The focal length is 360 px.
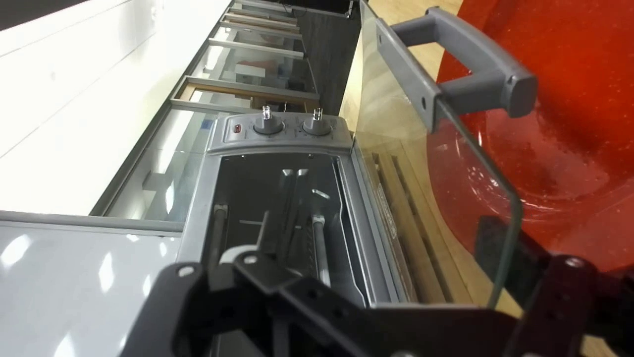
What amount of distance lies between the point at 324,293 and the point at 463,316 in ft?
0.119

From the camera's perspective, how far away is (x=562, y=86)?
230 mm

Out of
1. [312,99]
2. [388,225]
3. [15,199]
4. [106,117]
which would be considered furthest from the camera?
[312,99]

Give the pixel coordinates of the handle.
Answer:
(483, 49)

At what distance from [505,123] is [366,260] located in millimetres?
155

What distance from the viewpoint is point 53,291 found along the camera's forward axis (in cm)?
78.9

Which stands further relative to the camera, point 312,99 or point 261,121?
point 312,99

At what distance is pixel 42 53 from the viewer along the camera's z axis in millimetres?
3199

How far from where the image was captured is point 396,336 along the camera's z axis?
75mm

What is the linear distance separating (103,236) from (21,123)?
283.0 centimetres

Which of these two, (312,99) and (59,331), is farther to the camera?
(312,99)

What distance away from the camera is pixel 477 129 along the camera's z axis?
0.987 feet

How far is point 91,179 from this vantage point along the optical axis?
3666mm

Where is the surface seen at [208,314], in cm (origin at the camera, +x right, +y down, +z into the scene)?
(-3.3, 4.1, 11.1)

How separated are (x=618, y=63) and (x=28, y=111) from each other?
3.864m

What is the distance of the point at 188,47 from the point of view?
6.596 m

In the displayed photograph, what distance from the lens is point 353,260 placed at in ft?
1.066

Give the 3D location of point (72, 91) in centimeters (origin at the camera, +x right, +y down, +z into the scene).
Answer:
(-241.3, -87.4, 358.5)
